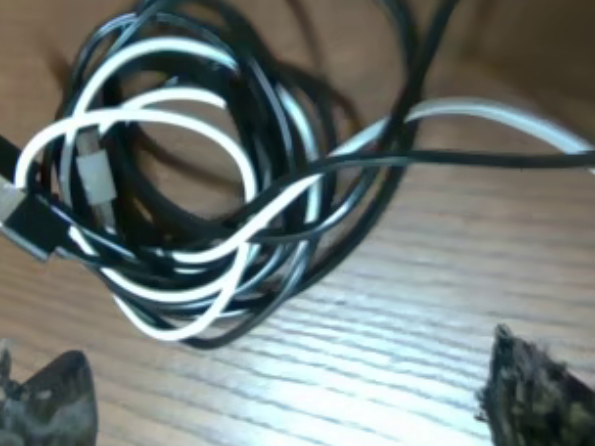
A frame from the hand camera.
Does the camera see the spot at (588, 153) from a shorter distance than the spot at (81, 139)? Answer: Yes.
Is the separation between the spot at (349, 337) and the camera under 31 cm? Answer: Yes.
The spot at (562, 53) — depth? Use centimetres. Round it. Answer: 16 cm.
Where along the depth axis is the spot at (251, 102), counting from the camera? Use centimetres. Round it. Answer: 19 cm.
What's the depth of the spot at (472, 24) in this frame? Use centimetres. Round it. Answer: 17 cm.
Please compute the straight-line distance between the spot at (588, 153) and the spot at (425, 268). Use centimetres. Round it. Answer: 5 cm.
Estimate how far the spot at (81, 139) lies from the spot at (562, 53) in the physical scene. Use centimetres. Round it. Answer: 14 cm.
